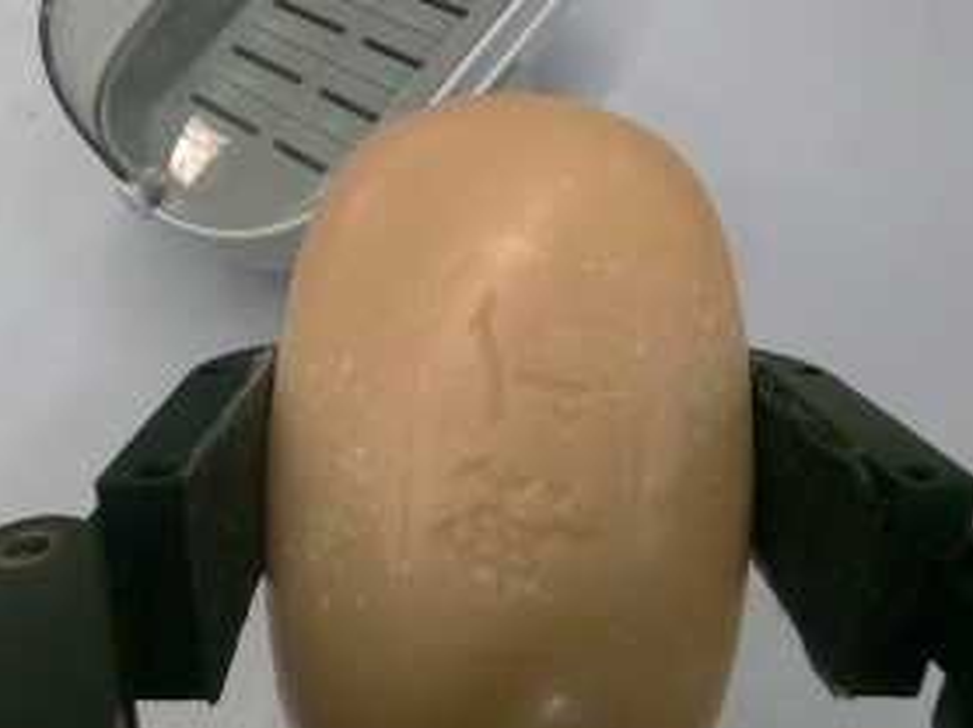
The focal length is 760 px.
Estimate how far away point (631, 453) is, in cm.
8.3
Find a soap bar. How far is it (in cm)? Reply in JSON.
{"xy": [512, 453], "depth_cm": 8.1}
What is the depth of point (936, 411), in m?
0.191
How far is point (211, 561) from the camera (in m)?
0.079
